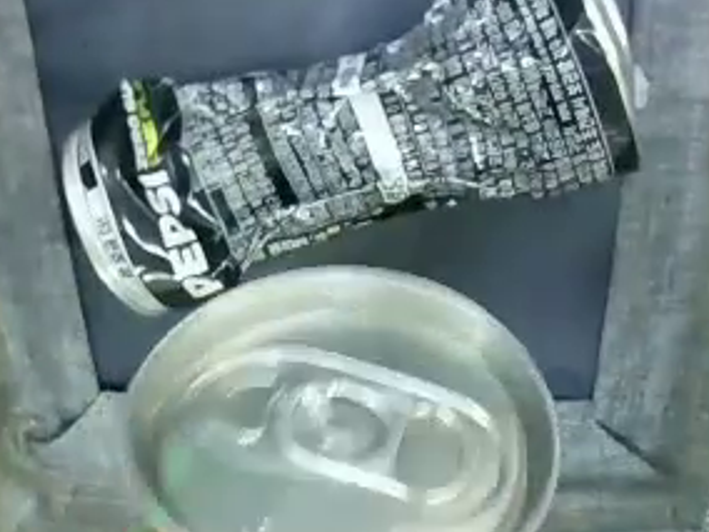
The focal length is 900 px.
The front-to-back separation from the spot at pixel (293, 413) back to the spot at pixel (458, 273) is 4.9 inches.
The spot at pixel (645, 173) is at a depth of 9.3 inches.
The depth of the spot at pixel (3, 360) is 10.8 inches.
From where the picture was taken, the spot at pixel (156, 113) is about 8.0 inches away.
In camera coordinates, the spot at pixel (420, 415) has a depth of 5.2 inches.
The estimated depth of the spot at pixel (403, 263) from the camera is 10.1 inches.
